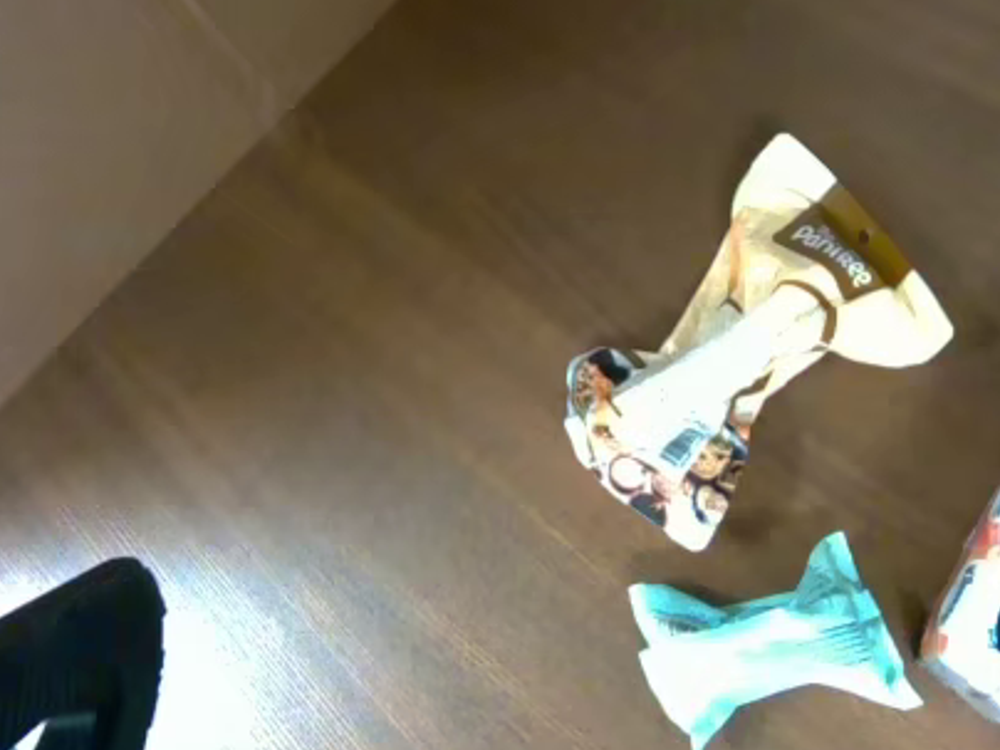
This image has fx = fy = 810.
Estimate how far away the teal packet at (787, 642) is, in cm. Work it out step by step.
Actual size: about 11.5 cm
Endpoints: (647, 679), (882, 618)
Size in pixels = sqrt((882 - 647)^2 + (679 - 618)^2) = 243 px
Depth = focal length * actual size / size in pixels = 810 * 11.5 / 243 = 38.3 cm
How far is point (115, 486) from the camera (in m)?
0.502
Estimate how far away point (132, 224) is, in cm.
54.6
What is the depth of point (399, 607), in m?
0.443
